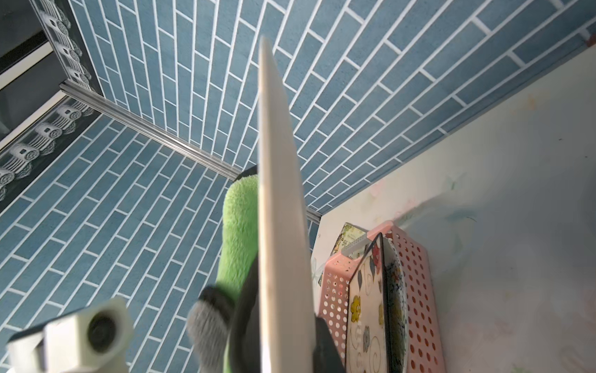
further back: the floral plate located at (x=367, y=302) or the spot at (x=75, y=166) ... The spot at (x=75, y=166)
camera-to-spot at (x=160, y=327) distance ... 626 millimeters
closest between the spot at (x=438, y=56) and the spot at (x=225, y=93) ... The spot at (x=438, y=56)
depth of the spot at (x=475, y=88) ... 429 millimeters
